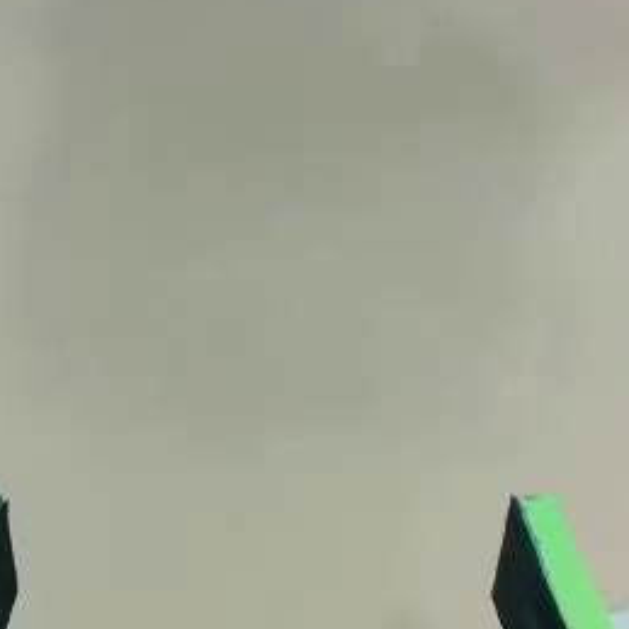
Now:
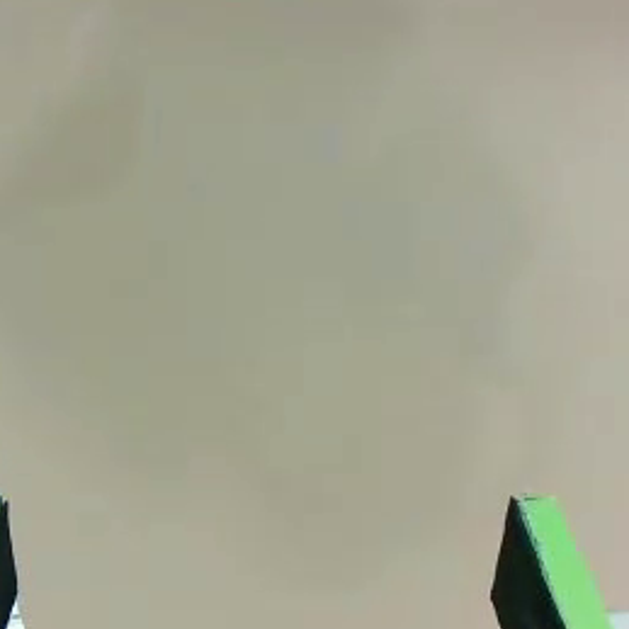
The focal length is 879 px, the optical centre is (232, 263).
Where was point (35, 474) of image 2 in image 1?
out of view
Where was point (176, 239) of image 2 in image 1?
[131, 437]
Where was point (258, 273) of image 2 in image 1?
[218, 461]
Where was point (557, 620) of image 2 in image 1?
on the gripper
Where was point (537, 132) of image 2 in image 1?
[502, 250]
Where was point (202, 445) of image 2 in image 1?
out of view
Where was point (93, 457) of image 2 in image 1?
out of view
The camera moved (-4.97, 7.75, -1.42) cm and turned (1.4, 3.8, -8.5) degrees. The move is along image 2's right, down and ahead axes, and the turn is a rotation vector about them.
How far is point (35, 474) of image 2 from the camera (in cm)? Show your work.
Same point in image 1: out of view, so can't triangulate
Estimated depth ≈ 31.1 cm
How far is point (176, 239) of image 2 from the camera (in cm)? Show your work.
Same point in image 1: (131, 437)
Lens distortion: small
With the camera's turn undone = (131, 437) rotated by (-1.4, -3.8, 8.5) degrees = (44, 440)
Shift in y = 440 - 239 = 201 px
Pixels from centre = 440 - 263 = 177 px
Depth = (focal length * move down - pixels from centre * move ahead) / shift = (879 * 7.75 - 177 * (-1.42)) / 201 = (6812.25 - (-251.34)) / 201 = 7063.59 / 201 = 35.1 cm
